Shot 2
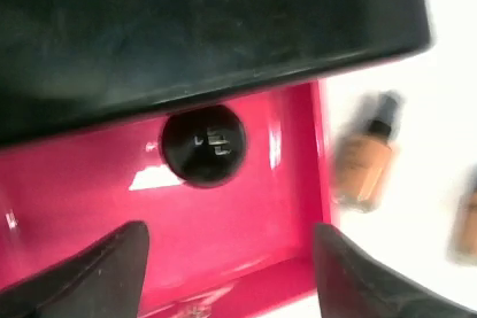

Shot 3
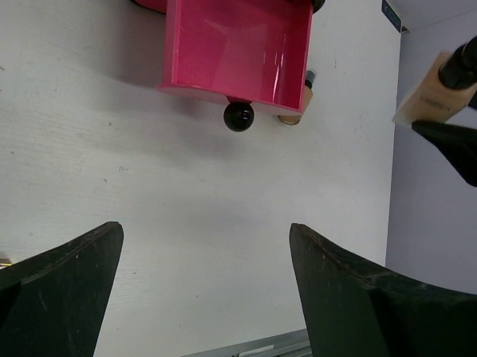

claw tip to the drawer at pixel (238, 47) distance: 242 millimetres
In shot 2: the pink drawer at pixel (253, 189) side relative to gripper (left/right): right
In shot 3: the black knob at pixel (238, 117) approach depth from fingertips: 166 millimetres
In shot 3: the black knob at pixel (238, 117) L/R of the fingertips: right
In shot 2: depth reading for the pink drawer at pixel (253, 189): 261 millimetres
